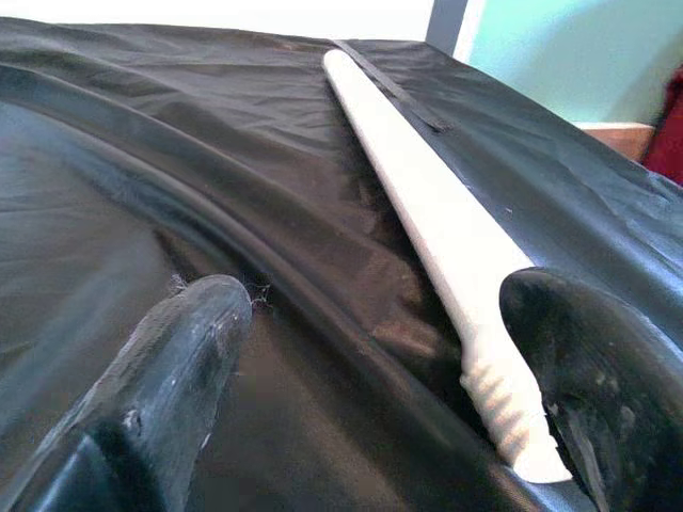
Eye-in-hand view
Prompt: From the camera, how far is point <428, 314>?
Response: Estimated at 16.0 cm.

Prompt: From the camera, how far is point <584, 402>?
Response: Estimated at 7.0 cm.

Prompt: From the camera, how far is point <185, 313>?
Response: Estimated at 7.5 cm.

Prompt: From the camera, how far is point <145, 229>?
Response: Estimated at 19.0 cm.

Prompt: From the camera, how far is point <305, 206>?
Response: Estimated at 20.3 cm.

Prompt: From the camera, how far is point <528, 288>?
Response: Estimated at 8.9 cm.

